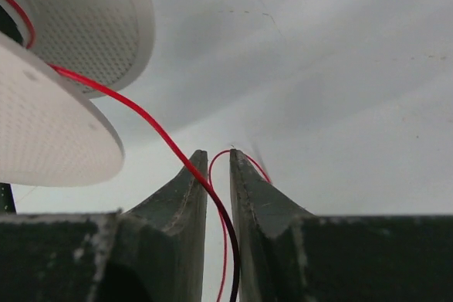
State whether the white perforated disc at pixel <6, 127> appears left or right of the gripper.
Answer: left
